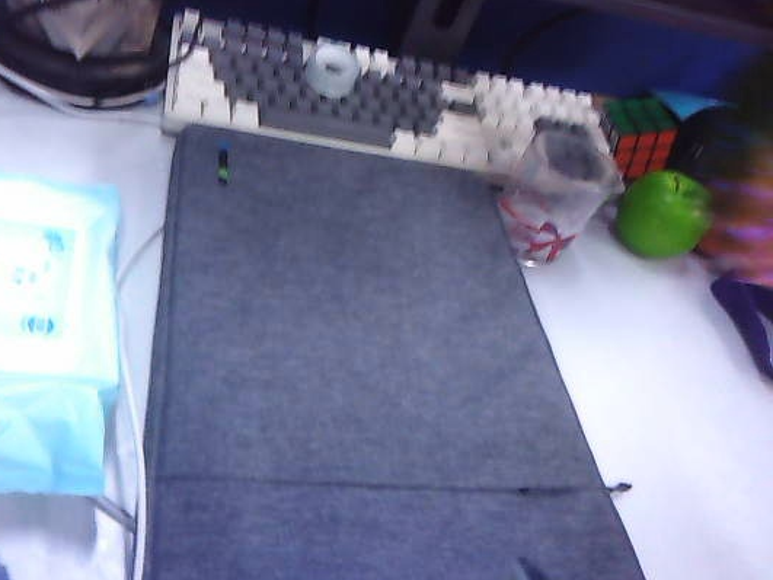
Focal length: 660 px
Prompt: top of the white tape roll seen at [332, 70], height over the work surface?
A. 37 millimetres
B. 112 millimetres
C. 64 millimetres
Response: C

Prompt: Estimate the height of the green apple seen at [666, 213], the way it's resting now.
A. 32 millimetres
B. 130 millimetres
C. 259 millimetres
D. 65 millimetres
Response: D

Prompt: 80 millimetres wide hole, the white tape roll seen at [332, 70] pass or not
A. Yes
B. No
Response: A

